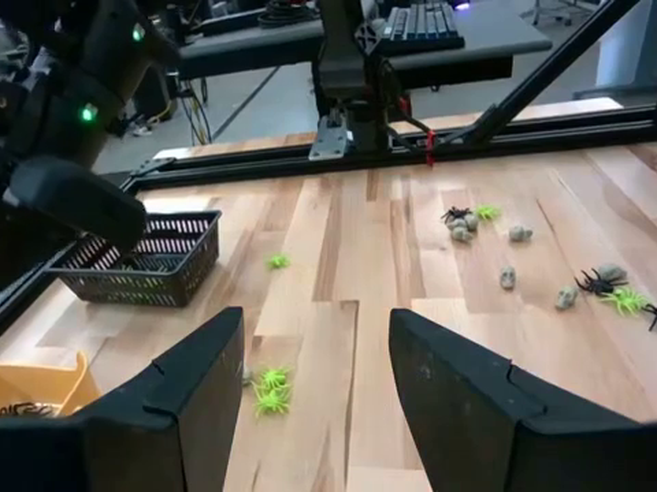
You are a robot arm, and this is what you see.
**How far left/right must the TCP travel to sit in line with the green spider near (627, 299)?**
0.253 meters to the right

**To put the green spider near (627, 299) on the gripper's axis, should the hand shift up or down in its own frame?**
Down

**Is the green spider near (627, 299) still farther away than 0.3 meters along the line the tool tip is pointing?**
Nope

